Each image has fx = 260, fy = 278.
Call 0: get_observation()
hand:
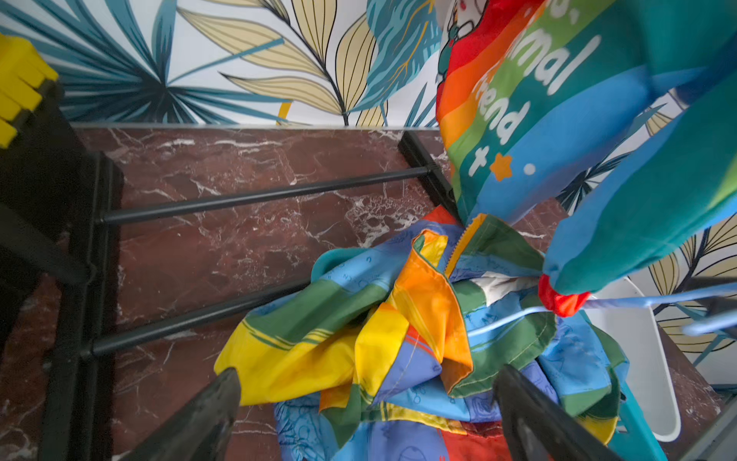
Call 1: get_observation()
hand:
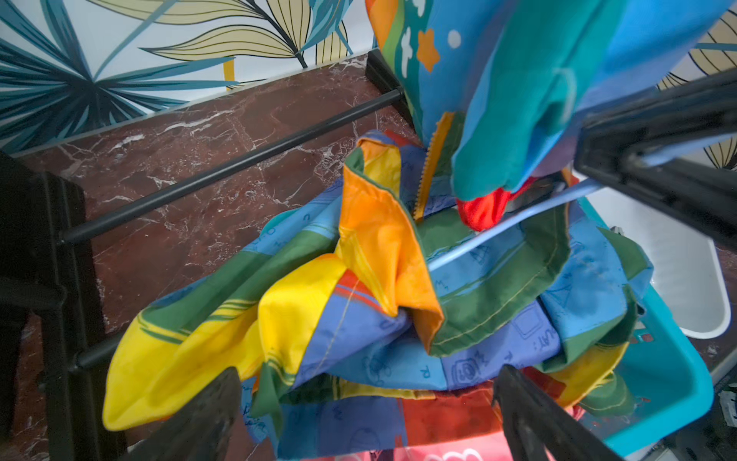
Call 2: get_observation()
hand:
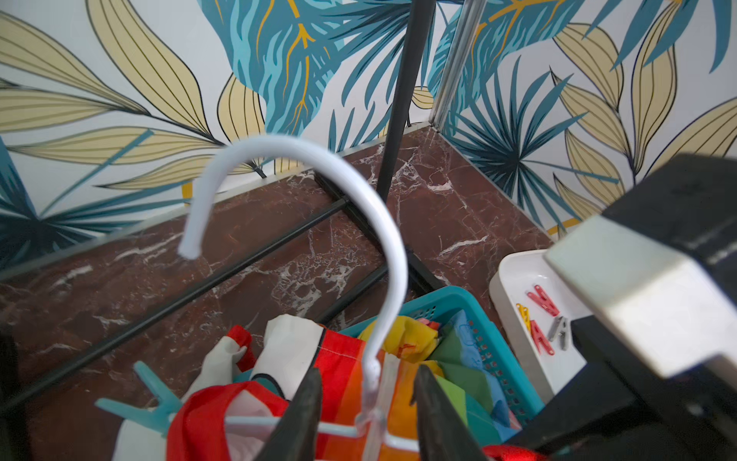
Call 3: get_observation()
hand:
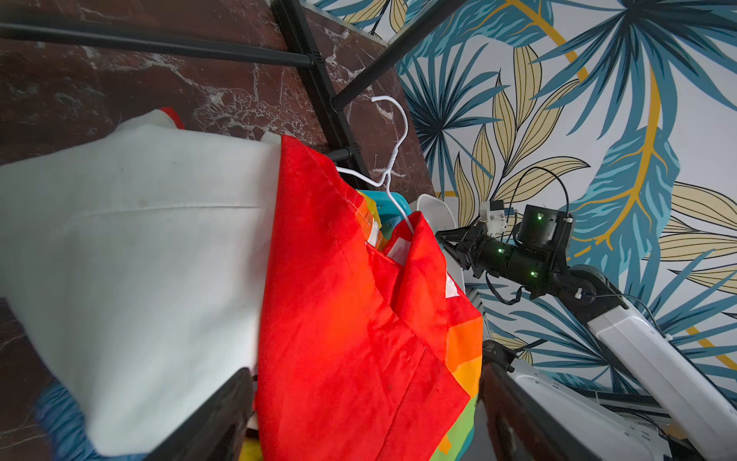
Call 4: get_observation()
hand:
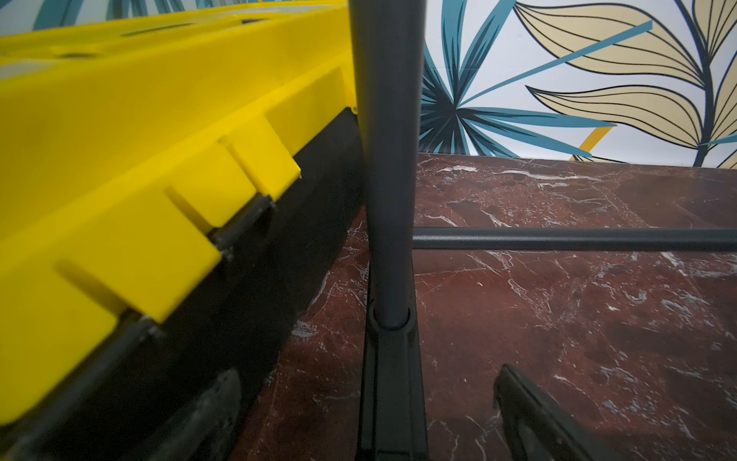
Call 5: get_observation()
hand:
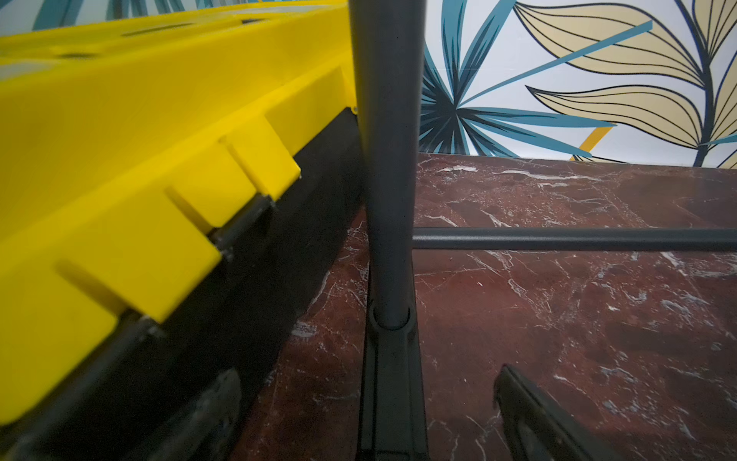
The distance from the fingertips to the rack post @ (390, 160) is 7 centimeters.
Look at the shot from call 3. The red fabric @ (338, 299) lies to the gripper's left.
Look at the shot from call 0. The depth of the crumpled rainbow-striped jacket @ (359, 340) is 17 centimeters.
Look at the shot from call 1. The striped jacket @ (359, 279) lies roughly 3 centimeters from the fingertips.
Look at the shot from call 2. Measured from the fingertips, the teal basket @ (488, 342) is 31 centimeters away.
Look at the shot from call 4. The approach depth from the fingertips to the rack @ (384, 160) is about 3 centimeters.
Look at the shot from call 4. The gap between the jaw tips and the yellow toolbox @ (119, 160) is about 10 centimeters.
